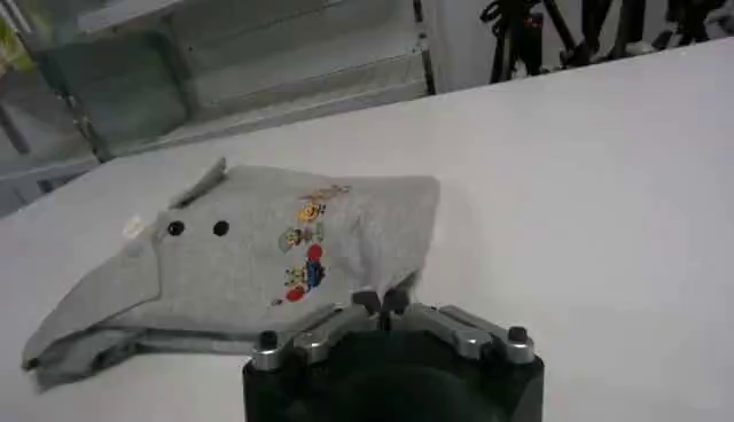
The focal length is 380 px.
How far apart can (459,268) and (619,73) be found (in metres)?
0.391

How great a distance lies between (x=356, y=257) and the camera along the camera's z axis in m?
0.282

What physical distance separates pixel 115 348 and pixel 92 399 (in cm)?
3.9

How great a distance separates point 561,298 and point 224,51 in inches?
57.88

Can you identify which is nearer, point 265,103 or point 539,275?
point 539,275

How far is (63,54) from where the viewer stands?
130.2 cm

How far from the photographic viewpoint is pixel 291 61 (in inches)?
53.09

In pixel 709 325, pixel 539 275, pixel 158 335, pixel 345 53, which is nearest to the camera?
pixel 709 325

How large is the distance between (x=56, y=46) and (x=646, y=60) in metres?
1.352

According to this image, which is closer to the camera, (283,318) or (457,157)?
(283,318)

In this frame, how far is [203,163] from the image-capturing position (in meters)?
0.620

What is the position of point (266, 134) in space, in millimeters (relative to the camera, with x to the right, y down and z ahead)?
(-186, -148, 670)

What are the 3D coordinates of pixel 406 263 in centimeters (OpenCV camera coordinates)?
(2.4, 3.1, 26.5)

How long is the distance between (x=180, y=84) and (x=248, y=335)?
1.474 meters

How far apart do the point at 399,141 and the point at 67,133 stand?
1894 mm

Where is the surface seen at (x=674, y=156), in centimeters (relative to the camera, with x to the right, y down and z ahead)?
(23.6, -4.8, 29.3)

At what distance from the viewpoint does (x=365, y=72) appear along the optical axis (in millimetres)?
1216

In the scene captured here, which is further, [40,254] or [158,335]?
[40,254]

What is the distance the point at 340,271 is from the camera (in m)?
0.279

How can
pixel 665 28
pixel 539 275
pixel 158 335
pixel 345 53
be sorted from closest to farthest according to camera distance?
pixel 539 275 < pixel 158 335 < pixel 665 28 < pixel 345 53

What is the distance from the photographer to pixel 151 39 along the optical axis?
1.349 meters

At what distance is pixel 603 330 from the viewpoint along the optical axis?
0.617ft

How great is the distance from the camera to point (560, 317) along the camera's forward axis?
20.1cm
